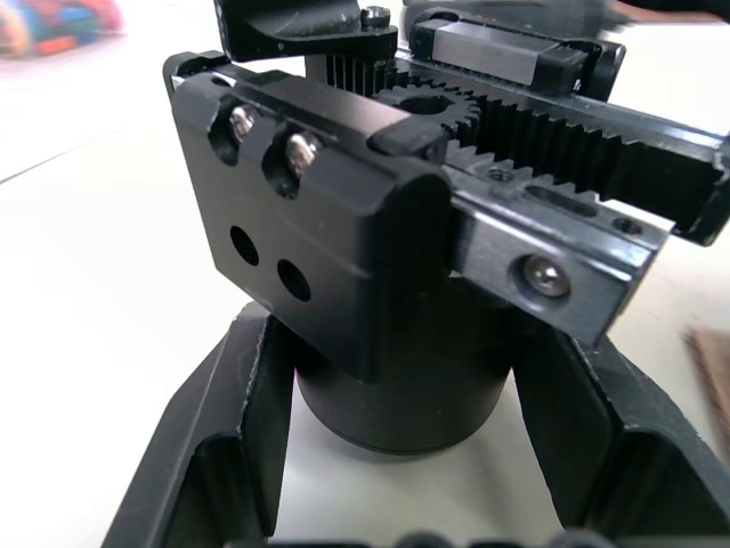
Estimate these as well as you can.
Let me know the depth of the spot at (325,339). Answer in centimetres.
6.2 centimetres
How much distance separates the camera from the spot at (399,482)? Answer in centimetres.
9.0 centimetres
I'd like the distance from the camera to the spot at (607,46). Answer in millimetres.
68 millimetres
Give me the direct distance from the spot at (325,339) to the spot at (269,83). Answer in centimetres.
3.6 centimetres
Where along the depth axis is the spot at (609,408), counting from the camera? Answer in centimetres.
6.0 centimetres
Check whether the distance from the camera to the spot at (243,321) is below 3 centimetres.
no
